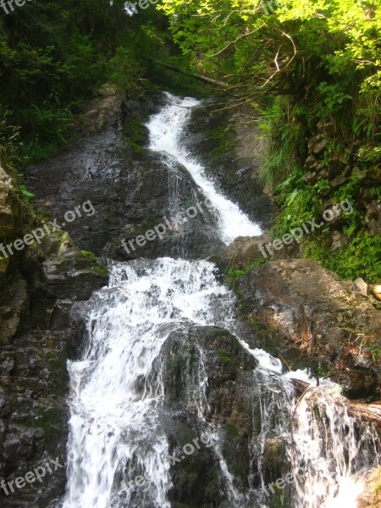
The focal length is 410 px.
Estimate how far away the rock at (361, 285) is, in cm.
635.5
